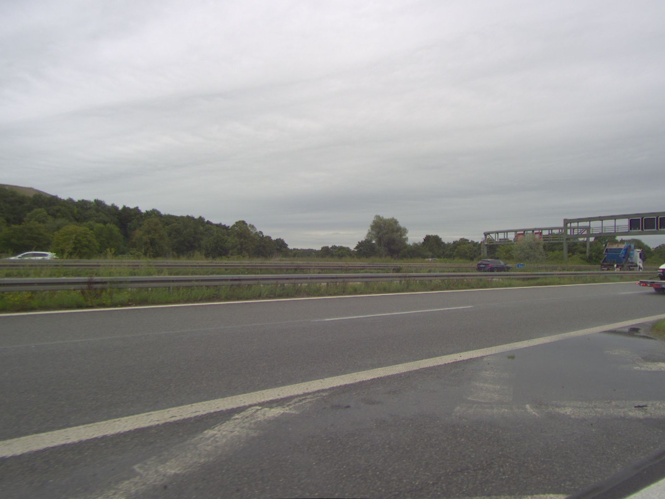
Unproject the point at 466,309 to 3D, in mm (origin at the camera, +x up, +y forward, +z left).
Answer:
(-1601, 11413, -3706)

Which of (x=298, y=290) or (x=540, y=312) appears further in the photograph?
(x=298, y=290)

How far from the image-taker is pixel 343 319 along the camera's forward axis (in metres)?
9.22

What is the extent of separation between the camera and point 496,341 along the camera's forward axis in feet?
23.9

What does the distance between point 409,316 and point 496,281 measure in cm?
1384

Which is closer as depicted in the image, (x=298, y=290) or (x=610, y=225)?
(x=298, y=290)

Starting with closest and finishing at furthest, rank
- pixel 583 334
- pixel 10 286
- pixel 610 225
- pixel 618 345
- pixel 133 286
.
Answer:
1. pixel 618 345
2. pixel 583 334
3. pixel 10 286
4. pixel 133 286
5. pixel 610 225

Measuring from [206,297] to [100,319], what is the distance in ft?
14.1

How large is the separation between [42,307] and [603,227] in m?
77.4

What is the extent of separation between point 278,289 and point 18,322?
299 inches

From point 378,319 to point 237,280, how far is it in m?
5.84

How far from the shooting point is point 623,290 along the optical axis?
19.9m

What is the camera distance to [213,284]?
12.9m

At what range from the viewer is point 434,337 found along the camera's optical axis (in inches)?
292

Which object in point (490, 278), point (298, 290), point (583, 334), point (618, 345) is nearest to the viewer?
point (618, 345)

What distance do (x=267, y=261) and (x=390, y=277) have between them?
15037 mm

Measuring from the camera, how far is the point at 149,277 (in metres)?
11.9

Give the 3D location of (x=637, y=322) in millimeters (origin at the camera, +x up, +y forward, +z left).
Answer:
(-1666, 9778, -7204)

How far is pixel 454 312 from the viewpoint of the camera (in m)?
10.7

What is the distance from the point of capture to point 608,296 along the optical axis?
52.8ft

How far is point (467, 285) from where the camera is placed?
65.7ft

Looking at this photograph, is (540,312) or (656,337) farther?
(540,312)

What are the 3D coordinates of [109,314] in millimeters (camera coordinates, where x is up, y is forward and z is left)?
(-1369, 8890, 4892)
